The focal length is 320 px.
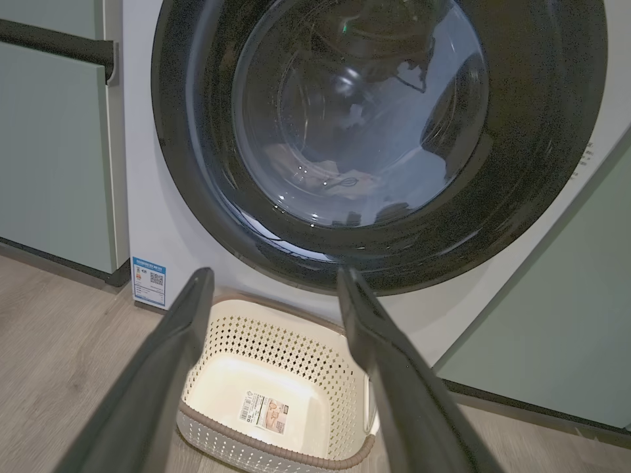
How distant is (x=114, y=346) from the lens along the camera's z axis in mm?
570

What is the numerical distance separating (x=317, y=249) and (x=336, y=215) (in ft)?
0.18

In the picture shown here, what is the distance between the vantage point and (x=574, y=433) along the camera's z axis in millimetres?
735

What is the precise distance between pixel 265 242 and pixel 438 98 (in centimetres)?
28.3

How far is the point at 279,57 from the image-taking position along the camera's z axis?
378mm

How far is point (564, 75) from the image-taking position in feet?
1.05

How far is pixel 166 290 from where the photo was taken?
59.4cm

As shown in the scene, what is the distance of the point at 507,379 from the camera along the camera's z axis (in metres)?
0.61

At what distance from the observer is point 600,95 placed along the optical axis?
31.8 cm

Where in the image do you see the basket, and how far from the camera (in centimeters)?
[279,347], 60.2 centimeters

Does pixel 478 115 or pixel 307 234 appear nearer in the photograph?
pixel 478 115

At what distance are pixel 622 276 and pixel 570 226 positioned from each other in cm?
12.2

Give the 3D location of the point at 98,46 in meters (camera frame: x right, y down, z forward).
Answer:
(-0.280, -0.247, 0.373)

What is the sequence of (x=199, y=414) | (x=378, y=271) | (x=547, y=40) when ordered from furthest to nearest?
(x=378, y=271)
(x=199, y=414)
(x=547, y=40)

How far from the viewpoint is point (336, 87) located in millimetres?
389

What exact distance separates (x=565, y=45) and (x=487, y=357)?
0.48 m

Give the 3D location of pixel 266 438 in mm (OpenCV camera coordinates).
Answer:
(-80, 327, 515)
